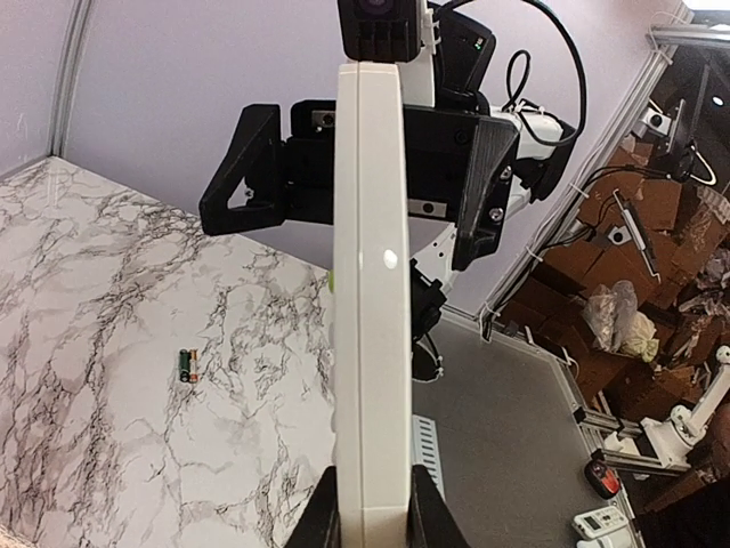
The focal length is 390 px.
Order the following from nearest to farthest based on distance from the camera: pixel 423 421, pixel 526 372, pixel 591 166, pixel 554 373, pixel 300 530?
pixel 300 530 → pixel 423 421 → pixel 591 166 → pixel 526 372 → pixel 554 373

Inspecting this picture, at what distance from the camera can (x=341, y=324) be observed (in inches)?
2.88

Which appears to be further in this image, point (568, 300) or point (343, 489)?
point (568, 300)

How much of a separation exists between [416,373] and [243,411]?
28.6 cm

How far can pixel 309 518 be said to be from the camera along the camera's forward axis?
67 mm

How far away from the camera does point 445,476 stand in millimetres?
451

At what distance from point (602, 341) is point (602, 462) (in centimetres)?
134.0

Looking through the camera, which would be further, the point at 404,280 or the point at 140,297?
the point at 140,297

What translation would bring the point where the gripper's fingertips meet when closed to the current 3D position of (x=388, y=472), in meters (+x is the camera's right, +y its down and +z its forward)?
(0.002, -0.016, -0.024)

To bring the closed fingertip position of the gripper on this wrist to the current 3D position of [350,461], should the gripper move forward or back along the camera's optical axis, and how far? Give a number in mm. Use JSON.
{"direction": "back", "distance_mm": 23}

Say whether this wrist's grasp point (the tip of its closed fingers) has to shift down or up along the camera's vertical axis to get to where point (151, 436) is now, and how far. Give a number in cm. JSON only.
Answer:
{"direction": "down", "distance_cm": 10.1}

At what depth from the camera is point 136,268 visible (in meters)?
0.484

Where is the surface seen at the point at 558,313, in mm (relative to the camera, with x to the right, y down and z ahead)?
(1134, 189, 2158)

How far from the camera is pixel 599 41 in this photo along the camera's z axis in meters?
0.524

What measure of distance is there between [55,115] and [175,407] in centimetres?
67.2

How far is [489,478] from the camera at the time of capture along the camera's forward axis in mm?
478

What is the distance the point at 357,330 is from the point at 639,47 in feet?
2.681

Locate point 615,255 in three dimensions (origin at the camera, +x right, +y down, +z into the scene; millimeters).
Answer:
(1495, -166, 2044)

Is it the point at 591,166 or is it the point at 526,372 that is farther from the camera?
the point at 526,372

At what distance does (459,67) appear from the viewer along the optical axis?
0.228 meters

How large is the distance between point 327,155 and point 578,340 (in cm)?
204.1

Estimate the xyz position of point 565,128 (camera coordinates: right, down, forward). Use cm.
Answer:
(24.9, -19.8, 42.8)

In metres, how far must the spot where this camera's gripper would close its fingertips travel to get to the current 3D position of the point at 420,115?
0.154

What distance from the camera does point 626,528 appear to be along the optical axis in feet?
1.551

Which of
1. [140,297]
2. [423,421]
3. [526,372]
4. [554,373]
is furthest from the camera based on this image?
[554,373]

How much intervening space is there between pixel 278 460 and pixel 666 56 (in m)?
0.910

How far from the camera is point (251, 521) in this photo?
0.305 metres
